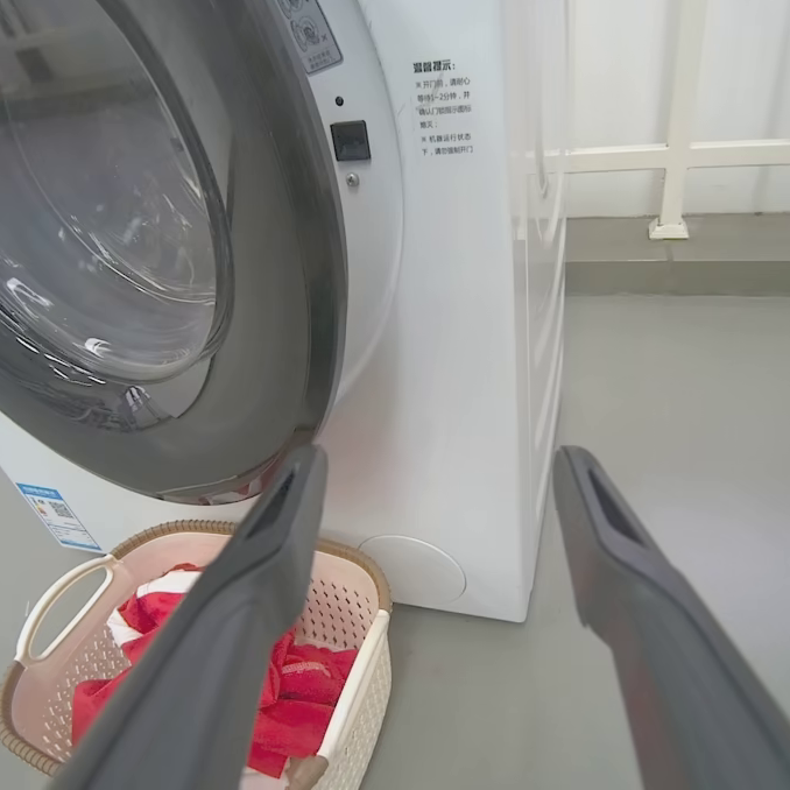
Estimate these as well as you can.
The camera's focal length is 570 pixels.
(1) Locate the printed notice in 3D relative to the camera. Output x, y, z in metres, where the axes are x right, y down, z forward.
Solution: (0.009, -0.180, 0.303)
